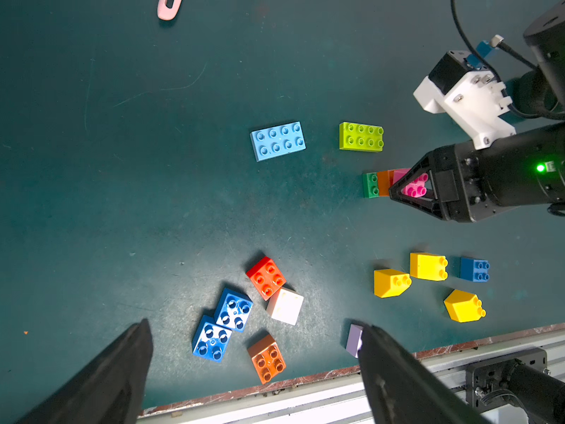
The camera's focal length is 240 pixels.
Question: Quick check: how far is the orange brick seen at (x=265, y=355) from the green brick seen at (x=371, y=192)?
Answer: ~0.228 metres

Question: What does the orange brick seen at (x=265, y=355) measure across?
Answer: ~0.032 metres

